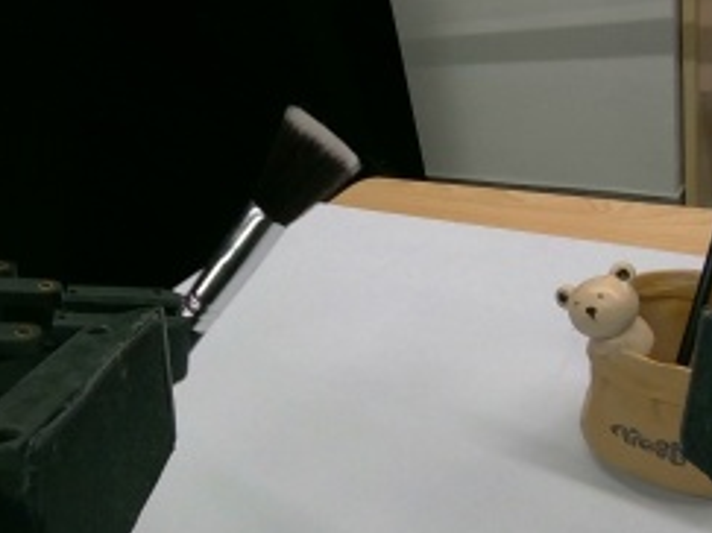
From the viewpoint of this shot, is the spot at pixel (690,440) under 5 cm away?
No.
Depth reading at the spot at pixel (458,508)? (in centimetres) Just the number.
30.0
For this image, is the camera closer to the spot at pixel (616,437) or not, when compared with the spot at pixel (476,95)?
Yes.
From where this photo was taken, how far away is the spot at pixel (476,522)? (in centimetres) Just the number.
29.1
how far is it the spot at pixel (493,376) to the spot at pixel (458,508)
(in centimetres) Just the number.
9.4
Is the spot at pixel (458,57) farther from the camera than the spot at pixel (493,376), or is it the other way around?
spot at pixel (458,57)
distance the spot at pixel (476,522) and the spot at pixel (458,57)
(in centimetres) Just the number.
150.9
How far apart, point to point, are the spot at pixel (616,437) and the spot at pixel (690,440)? (in centimetres) Just the number.
19.7
